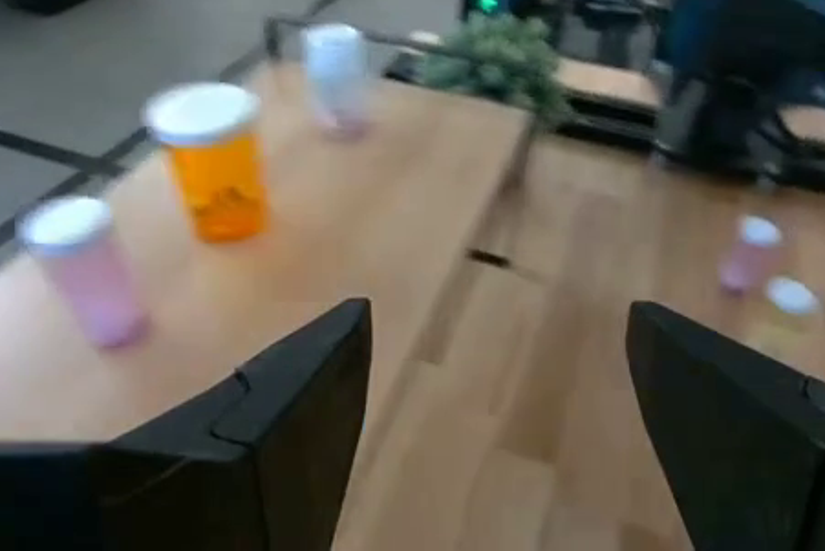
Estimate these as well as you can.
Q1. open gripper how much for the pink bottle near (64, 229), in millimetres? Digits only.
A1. 28

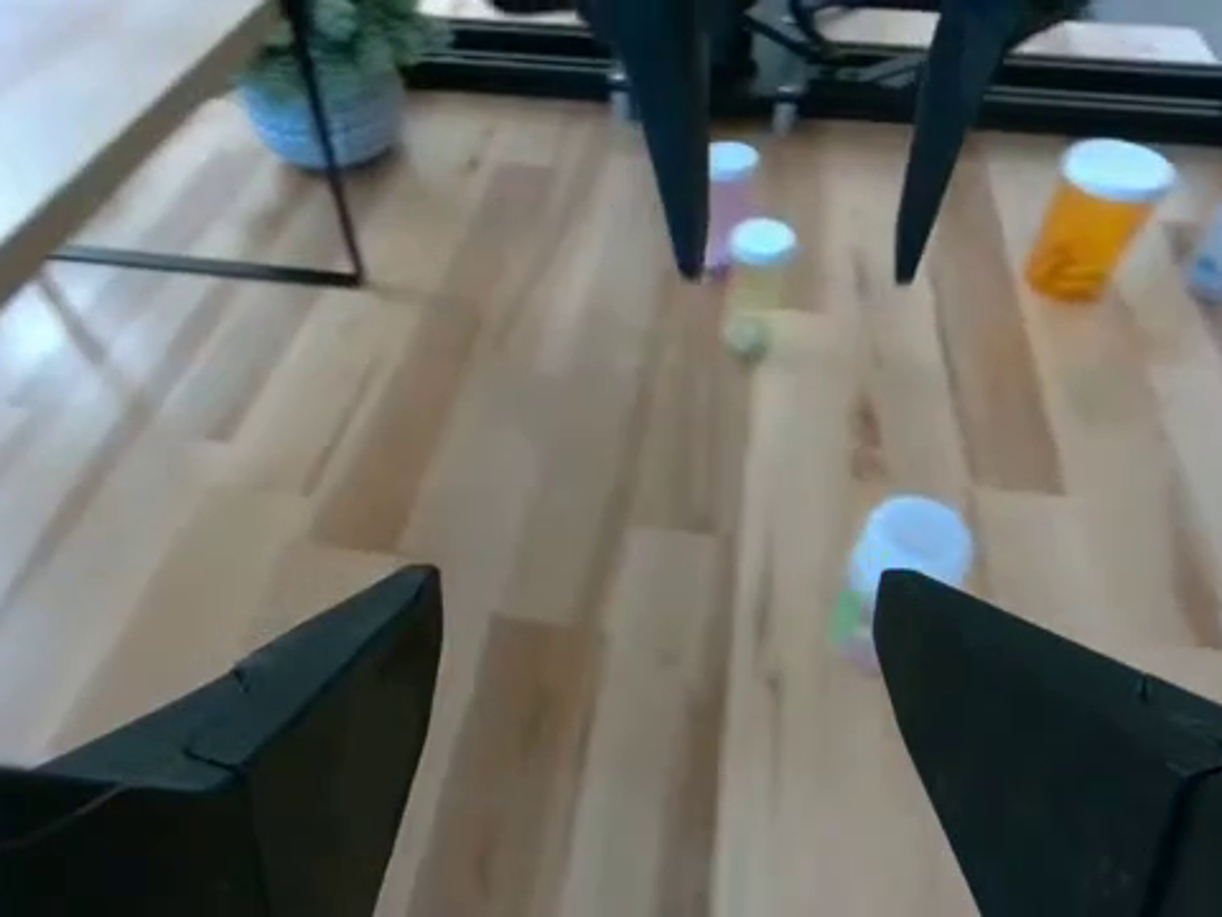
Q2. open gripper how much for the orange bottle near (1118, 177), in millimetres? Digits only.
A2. 40

